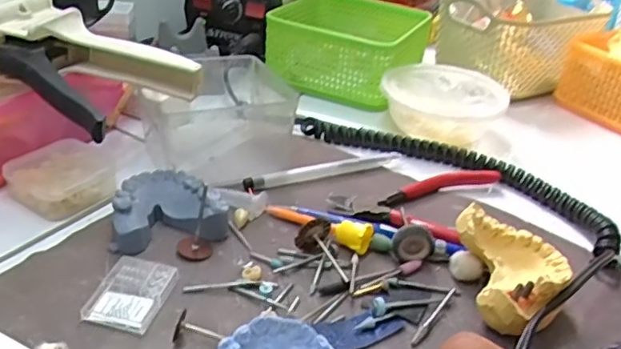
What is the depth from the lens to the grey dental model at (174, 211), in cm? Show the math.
Edge pixels: (112, 225), (228, 206)
Physical size across the line of sight ≈ 7.2 cm
Size in the image = √((228 - 112)² + (225 - 206)²) = 118 px
Focal length ≈ 600 px
Depth = focal length × physical size / size in the image = 600 × 7.2 / 118 = 36.6 cm
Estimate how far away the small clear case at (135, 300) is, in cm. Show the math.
Edge pixels: (80, 319), (176, 268)
Physical size across the line of sight ≈ 5.7 cm
Size in the image = √((176 - 80)² + (319 - 268)²) = 109 px
Depth = focal length × physical size / size in the image = 600 × 5.7 / 109 = 31.4 cm
